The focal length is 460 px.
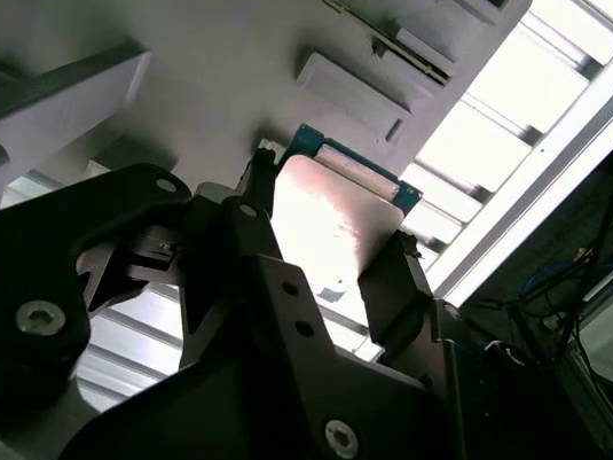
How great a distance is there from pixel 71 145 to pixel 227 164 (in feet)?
0.283

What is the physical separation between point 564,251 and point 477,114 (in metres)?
1.164

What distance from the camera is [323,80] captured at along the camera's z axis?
21.5 cm

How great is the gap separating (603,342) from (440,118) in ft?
4.163

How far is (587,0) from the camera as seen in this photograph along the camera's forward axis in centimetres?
21.3

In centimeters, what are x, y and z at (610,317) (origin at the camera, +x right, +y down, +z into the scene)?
(78.1, 22.4, 117.0)

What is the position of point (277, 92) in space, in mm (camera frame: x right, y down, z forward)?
(-14, -69, 229)

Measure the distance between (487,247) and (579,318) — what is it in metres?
1.137

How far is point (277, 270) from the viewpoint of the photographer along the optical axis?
0.292 ft

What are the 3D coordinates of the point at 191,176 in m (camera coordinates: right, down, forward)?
(-0.064, -0.030, 0.252)

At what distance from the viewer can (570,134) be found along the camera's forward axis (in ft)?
0.800

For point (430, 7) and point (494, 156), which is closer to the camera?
point (430, 7)

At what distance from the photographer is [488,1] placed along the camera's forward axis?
0.613ft

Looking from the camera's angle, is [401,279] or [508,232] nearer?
[401,279]

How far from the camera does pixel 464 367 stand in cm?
9.2

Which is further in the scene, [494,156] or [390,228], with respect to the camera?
[494,156]

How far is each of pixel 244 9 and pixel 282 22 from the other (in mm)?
18

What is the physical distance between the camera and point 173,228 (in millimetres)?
104

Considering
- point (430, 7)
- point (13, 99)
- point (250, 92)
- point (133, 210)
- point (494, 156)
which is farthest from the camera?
point (494, 156)

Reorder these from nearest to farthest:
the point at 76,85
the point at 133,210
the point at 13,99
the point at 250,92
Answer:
1. the point at 133,210
2. the point at 13,99
3. the point at 76,85
4. the point at 250,92

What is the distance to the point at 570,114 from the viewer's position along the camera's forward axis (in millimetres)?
238

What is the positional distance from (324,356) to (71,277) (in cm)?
4.3

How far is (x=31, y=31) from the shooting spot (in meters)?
0.218
